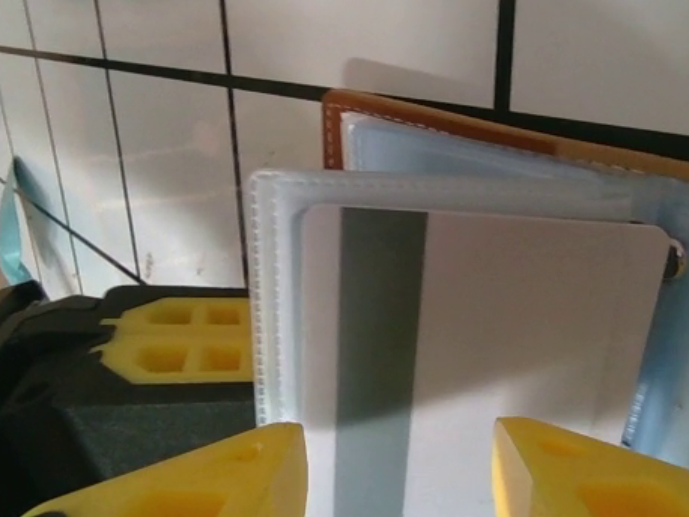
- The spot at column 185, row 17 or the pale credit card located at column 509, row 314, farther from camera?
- The spot at column 185, row 17.
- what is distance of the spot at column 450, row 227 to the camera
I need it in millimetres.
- Around 83 mm.
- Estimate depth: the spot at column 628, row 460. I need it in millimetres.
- Around 73 mm.
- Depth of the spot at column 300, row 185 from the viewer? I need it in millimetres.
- Around 87 mm.
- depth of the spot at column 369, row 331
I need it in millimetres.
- Around 91 mm.
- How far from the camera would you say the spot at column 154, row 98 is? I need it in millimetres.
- Around 225 mm.
